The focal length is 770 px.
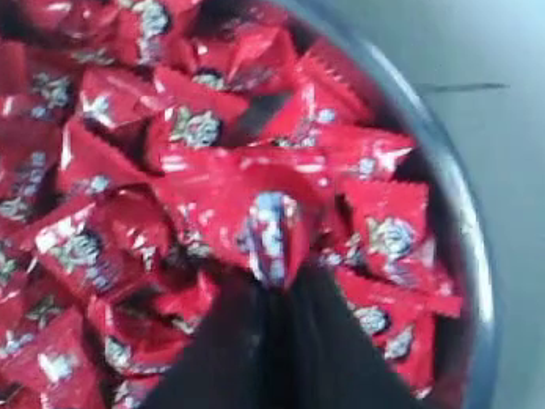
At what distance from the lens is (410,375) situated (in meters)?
0.243

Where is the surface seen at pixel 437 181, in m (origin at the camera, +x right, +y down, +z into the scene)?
(0.045, -0.006, 0.213)

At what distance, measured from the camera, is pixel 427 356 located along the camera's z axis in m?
0.240

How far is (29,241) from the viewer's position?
24.5cm

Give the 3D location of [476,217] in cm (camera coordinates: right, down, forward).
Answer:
(5.6, 0.4, 21.5)

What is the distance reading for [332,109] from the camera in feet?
0.749

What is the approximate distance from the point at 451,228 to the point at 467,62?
56 millimetres

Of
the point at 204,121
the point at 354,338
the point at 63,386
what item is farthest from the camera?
the point at 63,386

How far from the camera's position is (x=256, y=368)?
0.089m

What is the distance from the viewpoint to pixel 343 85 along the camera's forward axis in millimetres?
225

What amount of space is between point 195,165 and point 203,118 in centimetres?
1.5

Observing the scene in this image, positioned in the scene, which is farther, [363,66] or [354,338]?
[363,66]

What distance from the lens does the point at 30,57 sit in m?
0.226

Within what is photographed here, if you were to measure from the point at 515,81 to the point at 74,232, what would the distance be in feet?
0.477

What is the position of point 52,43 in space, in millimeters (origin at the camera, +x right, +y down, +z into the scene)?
(-65, -47, 226)

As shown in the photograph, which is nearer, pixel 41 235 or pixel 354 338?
pixel 354 338

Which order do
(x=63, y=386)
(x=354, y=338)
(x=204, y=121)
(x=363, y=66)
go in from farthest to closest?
(x=63, y=386)
(x=204, y=121)
(x=363, y=66)
(x=354, y=338)

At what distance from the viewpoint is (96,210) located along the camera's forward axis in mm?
243

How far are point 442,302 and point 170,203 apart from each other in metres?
0.087

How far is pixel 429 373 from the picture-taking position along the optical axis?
242 mm

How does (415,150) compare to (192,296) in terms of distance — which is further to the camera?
(192,296)

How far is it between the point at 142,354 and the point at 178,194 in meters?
0.053

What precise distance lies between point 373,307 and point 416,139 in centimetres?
5.9
